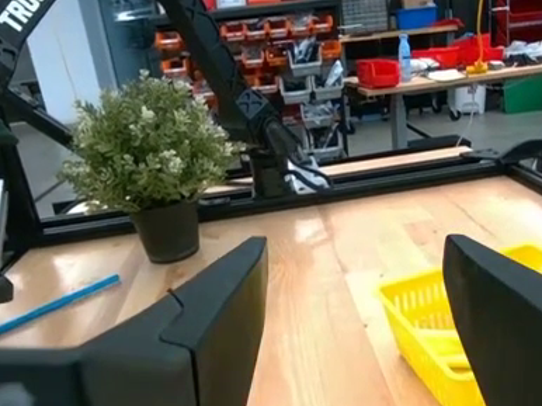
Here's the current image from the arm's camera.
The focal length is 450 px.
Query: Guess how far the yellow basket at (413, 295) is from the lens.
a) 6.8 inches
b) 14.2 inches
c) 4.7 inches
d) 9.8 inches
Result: b
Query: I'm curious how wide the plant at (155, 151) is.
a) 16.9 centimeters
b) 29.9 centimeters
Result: a
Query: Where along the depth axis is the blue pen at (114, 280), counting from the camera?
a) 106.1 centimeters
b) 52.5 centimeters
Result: b
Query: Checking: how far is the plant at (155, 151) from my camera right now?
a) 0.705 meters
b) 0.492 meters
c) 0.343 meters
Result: b
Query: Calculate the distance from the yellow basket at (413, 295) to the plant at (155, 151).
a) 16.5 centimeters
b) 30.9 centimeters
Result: b
